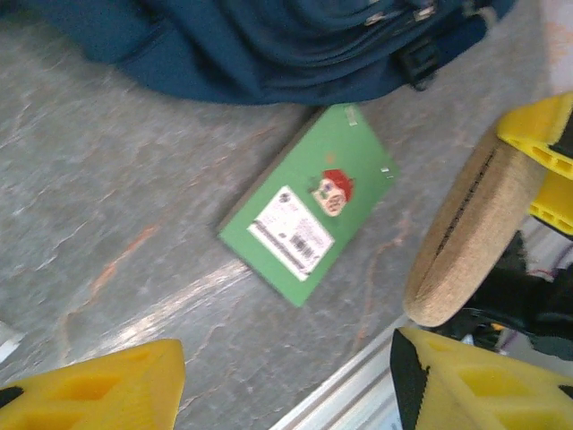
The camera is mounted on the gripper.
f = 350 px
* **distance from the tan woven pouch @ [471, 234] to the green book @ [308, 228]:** 10.9 cm
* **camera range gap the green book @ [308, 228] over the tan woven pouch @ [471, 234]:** 5.7 cm
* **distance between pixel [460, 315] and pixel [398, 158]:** 20.7 cm
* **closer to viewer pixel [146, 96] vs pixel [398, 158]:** Pixel [146, 96]
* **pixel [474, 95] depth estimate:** 38.2 cm
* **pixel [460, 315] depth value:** 40.2 cm
